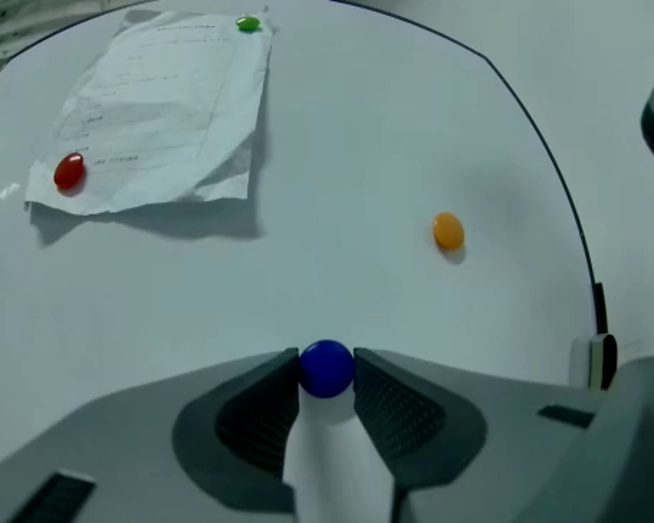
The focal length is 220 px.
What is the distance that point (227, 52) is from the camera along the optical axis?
5.85 inches

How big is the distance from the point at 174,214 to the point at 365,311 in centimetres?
12.9

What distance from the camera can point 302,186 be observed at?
0.445 feet

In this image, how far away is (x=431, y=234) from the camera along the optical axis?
0.152m

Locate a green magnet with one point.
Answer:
(247, 23)

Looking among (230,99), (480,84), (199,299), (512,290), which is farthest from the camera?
(480,84)

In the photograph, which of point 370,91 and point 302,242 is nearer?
point 302,242

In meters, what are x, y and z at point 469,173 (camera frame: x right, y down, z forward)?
(0.141, -0.085, 0.181)

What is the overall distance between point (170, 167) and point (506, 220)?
0.292 m

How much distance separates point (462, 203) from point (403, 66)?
0.663ft

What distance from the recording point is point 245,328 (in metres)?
0.111

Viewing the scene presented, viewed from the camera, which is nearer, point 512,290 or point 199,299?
point 199,299

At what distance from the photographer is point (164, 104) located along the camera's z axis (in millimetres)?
122

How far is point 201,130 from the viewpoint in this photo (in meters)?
0.125

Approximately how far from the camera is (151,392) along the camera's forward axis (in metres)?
0.099

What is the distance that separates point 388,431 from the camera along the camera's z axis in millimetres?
75

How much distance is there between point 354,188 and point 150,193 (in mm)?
132

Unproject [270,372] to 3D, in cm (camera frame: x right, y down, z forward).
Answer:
(-2.2, 4.5, 8.1)
